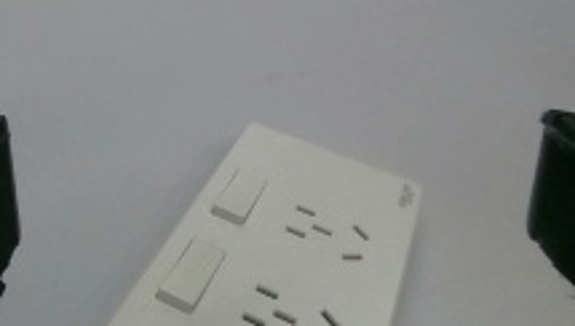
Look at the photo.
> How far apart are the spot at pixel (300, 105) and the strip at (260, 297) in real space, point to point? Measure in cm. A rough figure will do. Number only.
15
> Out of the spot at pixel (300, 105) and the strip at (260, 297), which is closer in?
strip at (260, 297)
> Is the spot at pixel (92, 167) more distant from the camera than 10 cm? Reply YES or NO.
YES.
